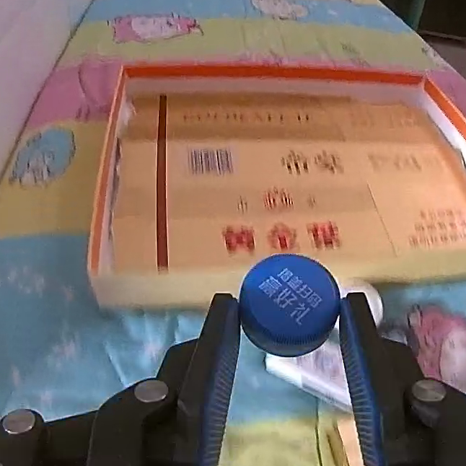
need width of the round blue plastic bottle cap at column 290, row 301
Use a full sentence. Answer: The width across the round blue plastic bottle cap at column 290, row 301 works out to 28 mm.
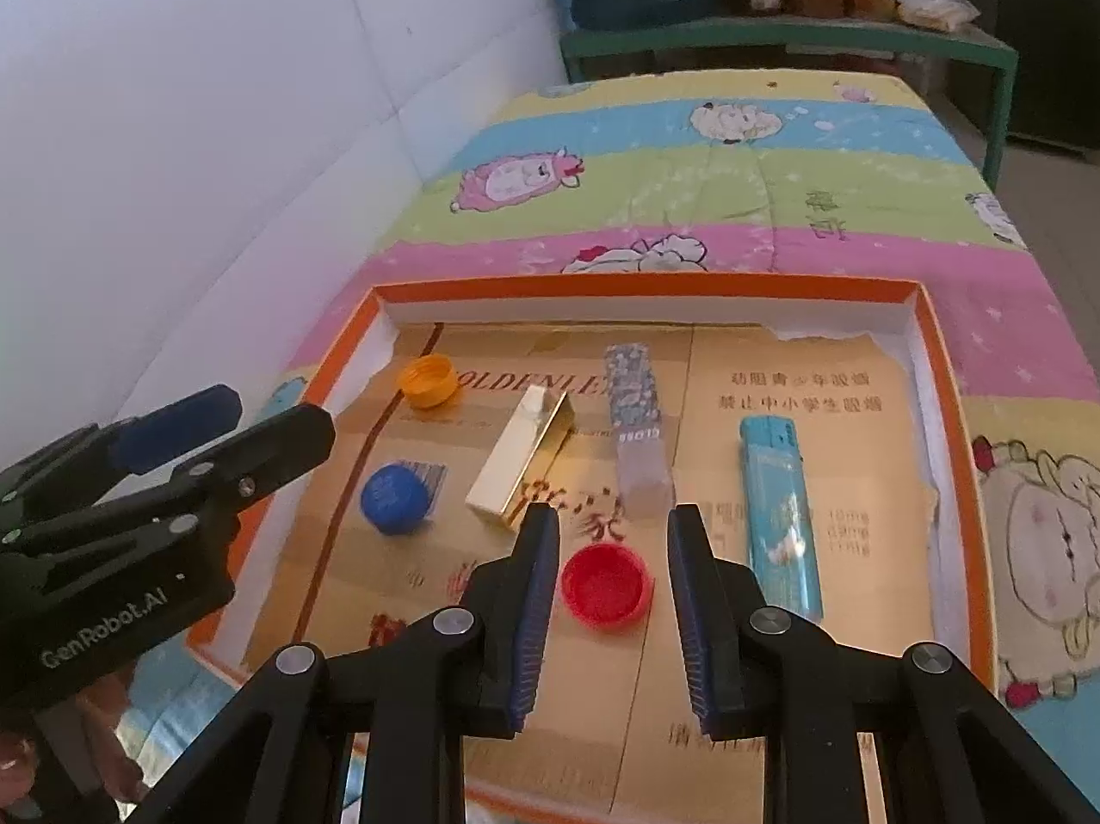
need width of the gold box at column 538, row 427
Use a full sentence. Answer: The width across the gold box at column 538, row 427 works out to 24 mm.
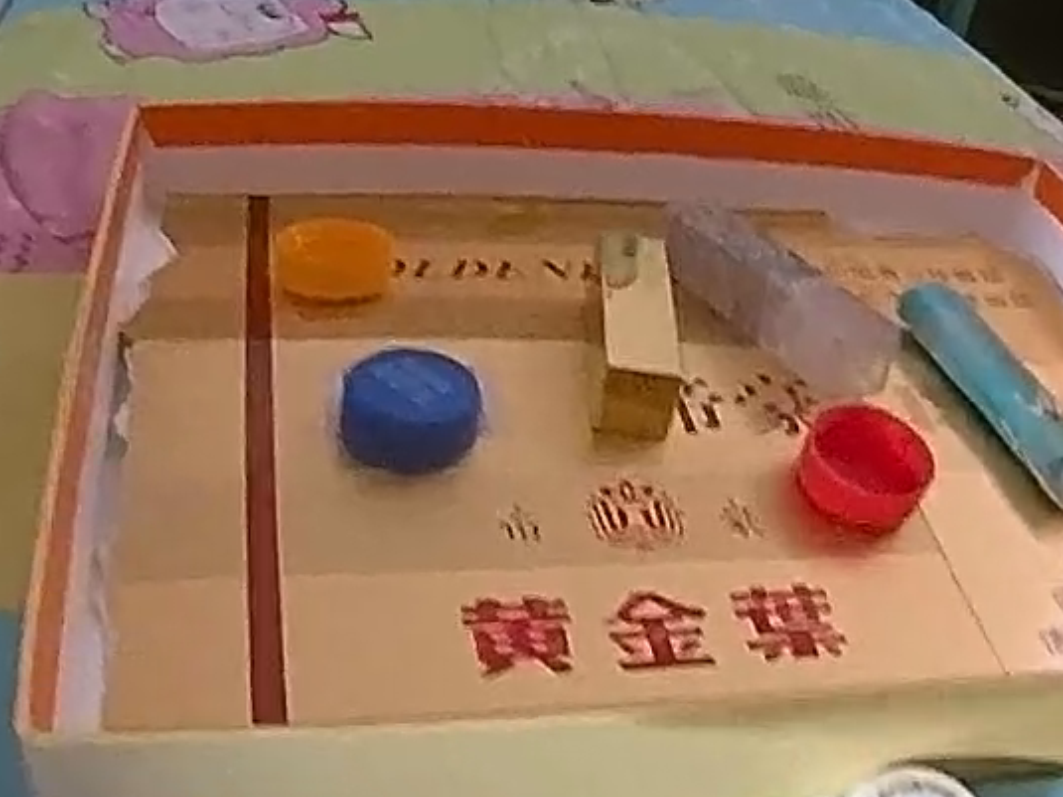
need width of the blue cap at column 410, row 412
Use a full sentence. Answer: The width across the blue cap at column 410, row 412 works out to 30 mm.
